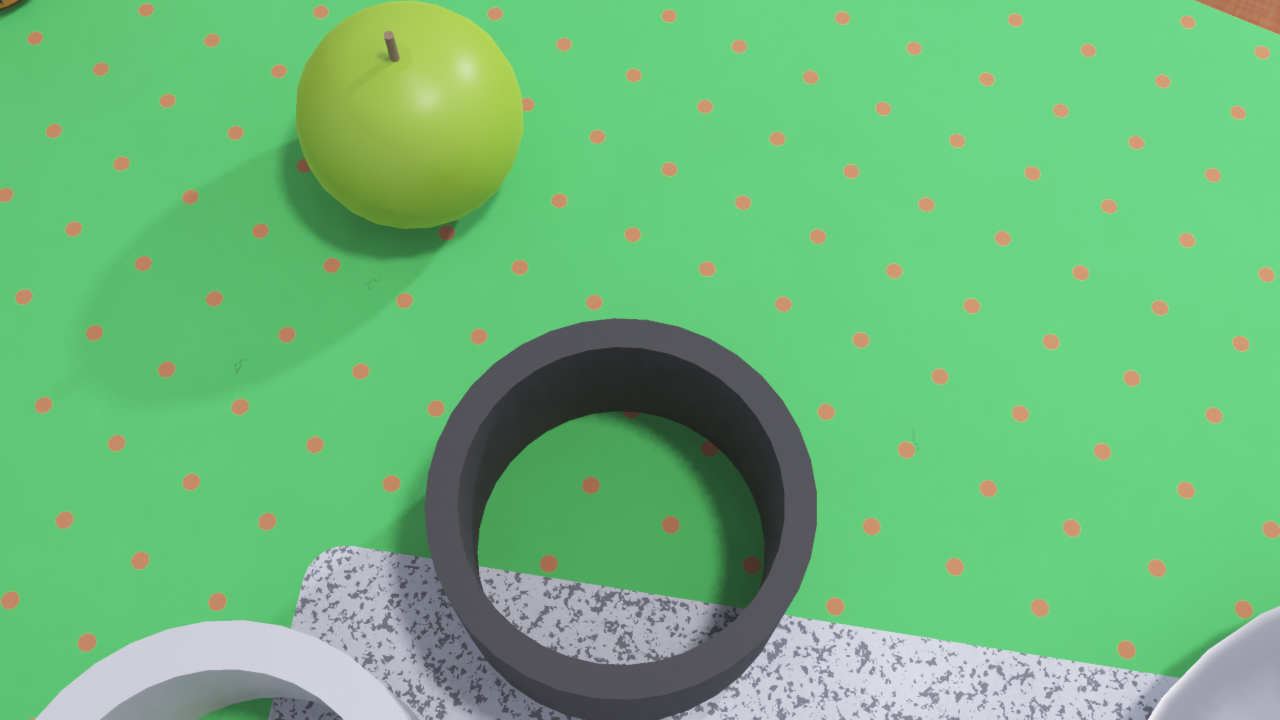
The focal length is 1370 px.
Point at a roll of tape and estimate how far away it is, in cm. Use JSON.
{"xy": [622, 383], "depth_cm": 35.5}
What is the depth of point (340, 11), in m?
0.422
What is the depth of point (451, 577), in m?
0.311
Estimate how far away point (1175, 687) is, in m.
0.332
